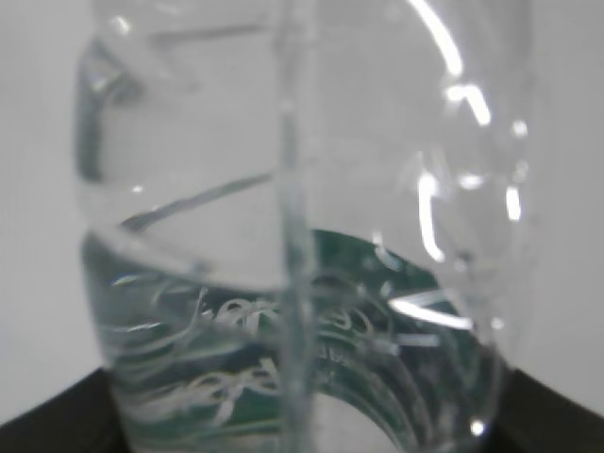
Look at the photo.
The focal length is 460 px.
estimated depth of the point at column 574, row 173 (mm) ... 275
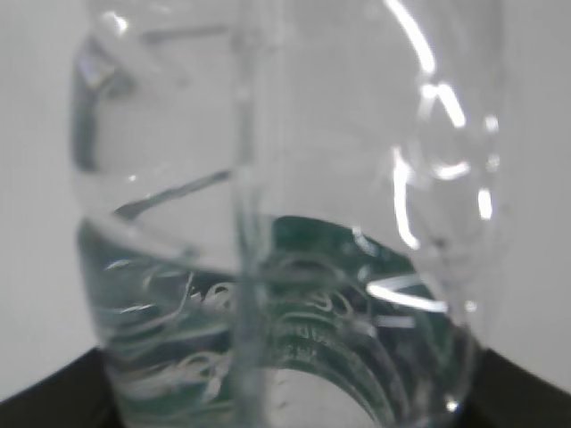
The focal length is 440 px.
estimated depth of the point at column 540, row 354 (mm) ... 266
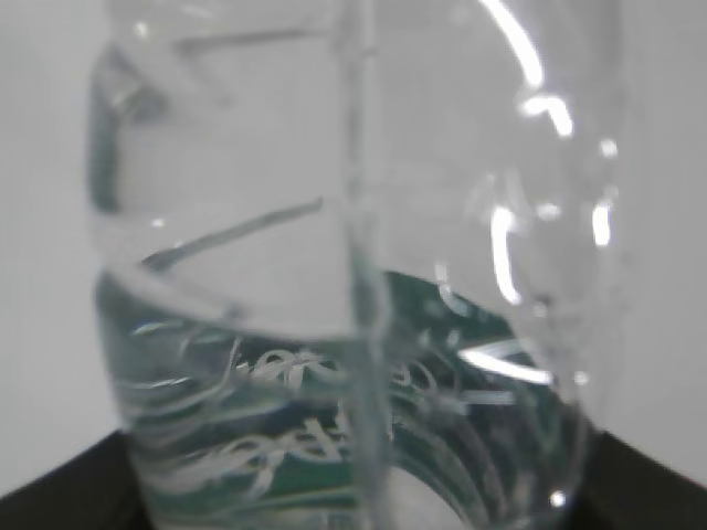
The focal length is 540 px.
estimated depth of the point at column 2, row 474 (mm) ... 313
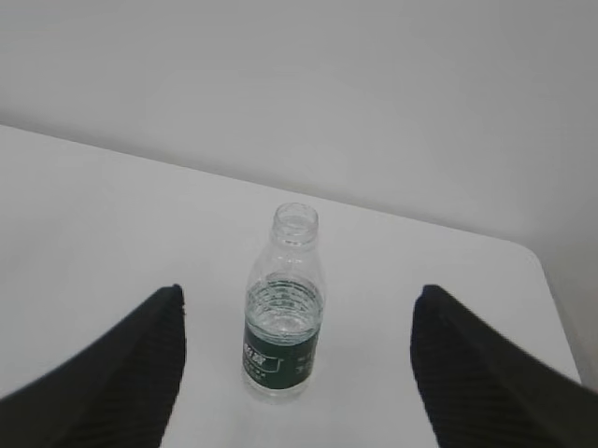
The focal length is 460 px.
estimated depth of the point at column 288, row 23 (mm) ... 507
